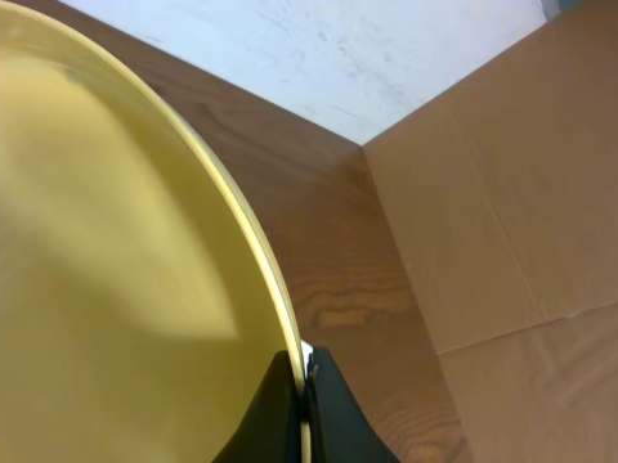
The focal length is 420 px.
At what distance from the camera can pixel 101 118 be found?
100 millimetres

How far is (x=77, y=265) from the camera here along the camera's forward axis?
0.369 ft

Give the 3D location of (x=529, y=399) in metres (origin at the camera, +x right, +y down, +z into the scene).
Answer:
(0.285, 0.217, 0.550)

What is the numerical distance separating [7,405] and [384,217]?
0.629m

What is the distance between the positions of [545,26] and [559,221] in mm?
274

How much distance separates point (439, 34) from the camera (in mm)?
567

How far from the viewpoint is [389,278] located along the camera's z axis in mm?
635

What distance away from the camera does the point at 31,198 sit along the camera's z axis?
11.1cm

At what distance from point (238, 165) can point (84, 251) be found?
0.388m

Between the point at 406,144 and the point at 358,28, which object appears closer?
the point at 358,28

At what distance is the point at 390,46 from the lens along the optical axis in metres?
0.563

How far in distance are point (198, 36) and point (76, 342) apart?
0.440 meters

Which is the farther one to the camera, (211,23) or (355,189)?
(355,189)

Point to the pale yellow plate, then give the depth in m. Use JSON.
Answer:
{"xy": [52, 259], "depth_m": 0.114}

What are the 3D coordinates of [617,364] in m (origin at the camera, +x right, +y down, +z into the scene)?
(0.358, 0.155, 0.498)

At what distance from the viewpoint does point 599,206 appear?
522mm

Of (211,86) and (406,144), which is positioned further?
(406,144)

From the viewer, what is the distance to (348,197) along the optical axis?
65.0cm
